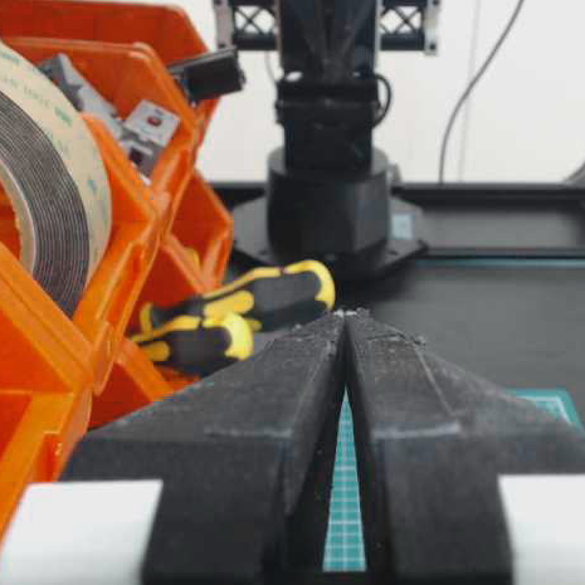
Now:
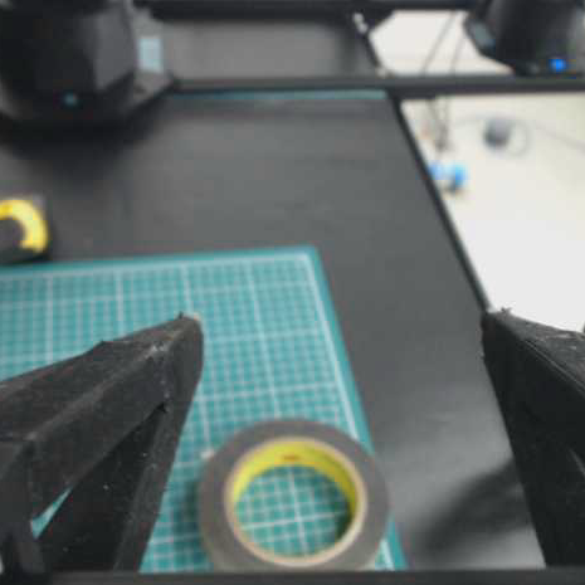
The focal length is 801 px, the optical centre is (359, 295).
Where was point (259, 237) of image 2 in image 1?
[509, 380]
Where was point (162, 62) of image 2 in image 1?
[413, 232]
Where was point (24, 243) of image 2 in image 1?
[318, 296]
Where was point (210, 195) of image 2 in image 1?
[458, 342]
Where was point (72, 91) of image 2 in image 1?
[332, 251]
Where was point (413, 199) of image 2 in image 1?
out of view
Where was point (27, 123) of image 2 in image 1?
hidden
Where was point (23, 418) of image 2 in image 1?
on the gripper
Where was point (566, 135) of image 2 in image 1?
out of view
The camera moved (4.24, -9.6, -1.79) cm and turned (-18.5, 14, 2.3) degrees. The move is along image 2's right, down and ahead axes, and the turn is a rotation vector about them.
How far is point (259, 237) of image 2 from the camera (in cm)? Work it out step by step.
Match in image 1: (509, 380)
Lens distortion: small
With the camera's turn undone = (509, 380) rotated by (18.5, -14, -2.3) degrees = (309, 116)
Shift in y = 116 - 237 = -121 px
Pixels from centre = 116 - 295 = -179 px
Depth = (focal length * move down - pixels from centre * move ahead) / shift = (801 * (-9.6) - (-179) * (-1.79)) / (-121) = (-7689.6 - 320.41) / (-121) = -8010.01 / (-121) = 66.2 cm
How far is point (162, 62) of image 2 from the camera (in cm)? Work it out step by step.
Match in image 1: (413, 232)
Lens distortion: small
With the camera's turn undone = (413, 232) rotated by (18.5, -14, -2.3) degrees = (202, -48)
Shift in y = -48 - 62 = -110 px
Pixels from centre = -48 - 295 = -343 px
Depth = (focal length * move down - pixels from centre * move ahead) / shift = (801 * (-9.6) - (-343) * (-1.79)) / (-110) = (-7689.6 - 613.97) / (-110) = -8303.57 / (-110) = 75.5 cm
